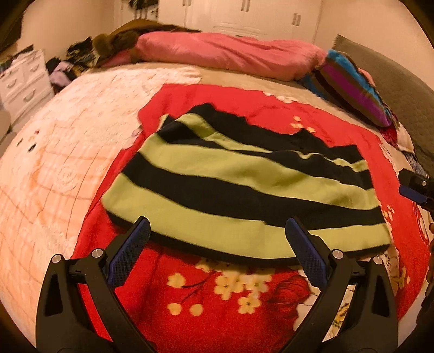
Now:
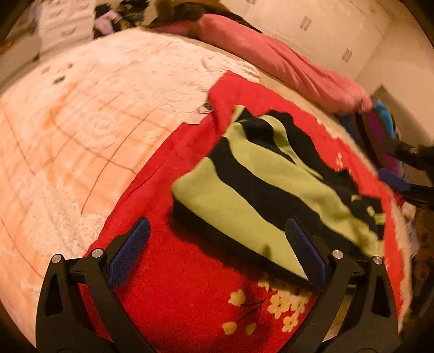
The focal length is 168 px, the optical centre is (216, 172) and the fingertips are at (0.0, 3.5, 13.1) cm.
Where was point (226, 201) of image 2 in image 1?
[143, 201]
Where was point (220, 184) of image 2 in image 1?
[135, 189]
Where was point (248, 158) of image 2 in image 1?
[167, 160]
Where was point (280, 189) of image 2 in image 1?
[198, 176]
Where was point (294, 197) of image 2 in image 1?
[212, 179]
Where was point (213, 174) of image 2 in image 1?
[128, 184]
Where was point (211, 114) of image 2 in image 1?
[141, 134]
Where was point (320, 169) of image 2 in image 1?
[258, 141]
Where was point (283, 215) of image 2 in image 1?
[208, 199]
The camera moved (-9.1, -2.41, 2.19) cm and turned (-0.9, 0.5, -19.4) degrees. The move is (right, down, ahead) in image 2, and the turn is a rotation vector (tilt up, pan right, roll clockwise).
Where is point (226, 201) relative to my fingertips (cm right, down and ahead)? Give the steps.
In image 1: (143, 201)
Lens distortion: too large to triangulate
Depth ≈ 13.4 cm
Right of the camera = (x - centre x) * depth / focal length = (226 - 216) * 13.4 / 168 = 0.8 cm
Down from the camera = (y - centre y) * depth / focal length = (201 - 172) * 13.4 / 168 = 2.3 cm
From the fingertips = (right, down, depth) - fingertips = (0.8, 2.3, 13.4) - (0.0, 3.5, 13.1) = (0.8, -1.2, 0.3) cm
Between the fingers? maybe
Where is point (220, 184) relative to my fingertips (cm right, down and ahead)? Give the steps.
In image 1: (135, 189)
Lens distortion: too large to triangulate
Depth ≈ 14.1 cm
Right of the camera = (x - centre x) * depth / focal length = (220 - 216) * 14.1 / 168 = 0.3 cm
Down from the camera = (y - centre y) * depth / focal length = (184 - 172) * 14.1 / 168 = 1.0 cm
From the fingertips = (right, down, depth) - fingertips = (0.3, 1.0, 14.1) - (0.0, 3.5, 13.1) = (0.3, -2.5, 1.0) cm
Between the fingers? no
